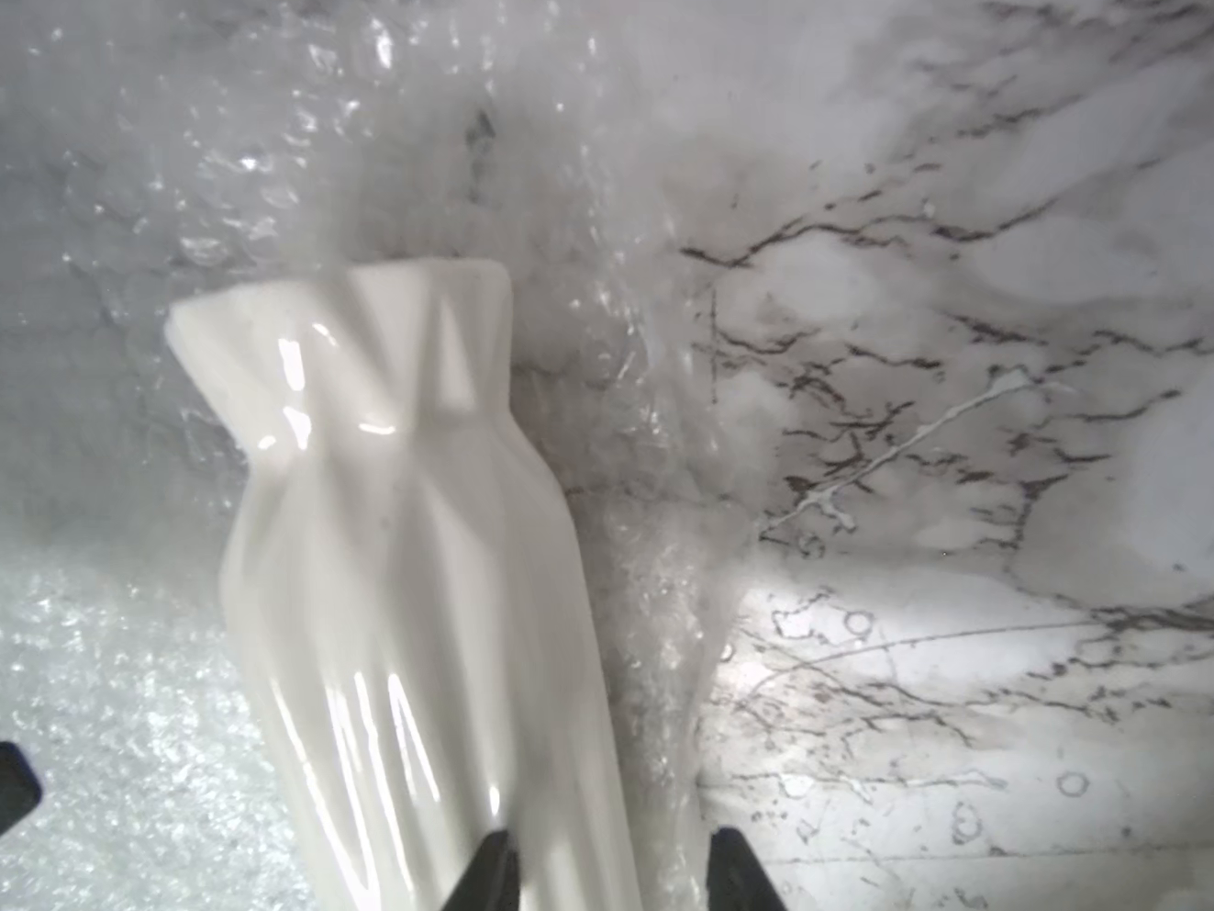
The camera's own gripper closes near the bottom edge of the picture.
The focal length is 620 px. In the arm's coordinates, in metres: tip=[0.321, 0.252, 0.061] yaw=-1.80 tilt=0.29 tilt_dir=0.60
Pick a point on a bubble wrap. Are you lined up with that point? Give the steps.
Bubble wrap: pixel (66, 156)
Where the gripper would land: (667, 699)
Error right in the image ≈ -0.140 m
Error up in the image ≈ 0.111 m
Image right, in the arm's axes = (cos(yaw), sin(yaw)) = (cos(-1.80), sin(-1.80)) = (-0.227, -0.974)
Image up, in the arm's axes = (-sin(yaw), cos(yaw)) = (0.974, -0.227)
Move = error right × image right + error up × image up = -0.140 × (-0.227, -0.974) + 0.111 × (0.974, -0.227) = (0.140, 0.111) m
Target = tip + move = (0.321, 0.252) + (0.140, 0.111) = (0.461, 0.363) m
Length of the move = √(0.140² + 0.111²) = 0.179 m
Lined up (within 0.02 m)? 0.179 ≥ 0.02, so no
